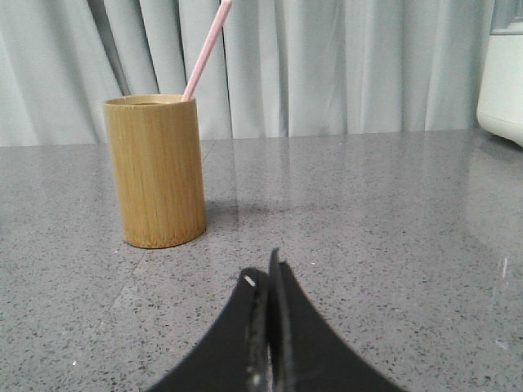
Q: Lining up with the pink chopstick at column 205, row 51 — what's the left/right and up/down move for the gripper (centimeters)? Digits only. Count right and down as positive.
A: -5.0, -5.8
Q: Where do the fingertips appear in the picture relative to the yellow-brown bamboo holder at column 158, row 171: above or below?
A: Below.
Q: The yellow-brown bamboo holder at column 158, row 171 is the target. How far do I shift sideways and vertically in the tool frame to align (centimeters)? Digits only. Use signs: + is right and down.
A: -9.1, 3.8
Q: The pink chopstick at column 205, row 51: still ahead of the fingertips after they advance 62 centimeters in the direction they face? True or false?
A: False.
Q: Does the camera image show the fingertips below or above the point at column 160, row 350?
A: Above.
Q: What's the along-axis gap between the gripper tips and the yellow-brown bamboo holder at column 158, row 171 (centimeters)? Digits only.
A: 23.0
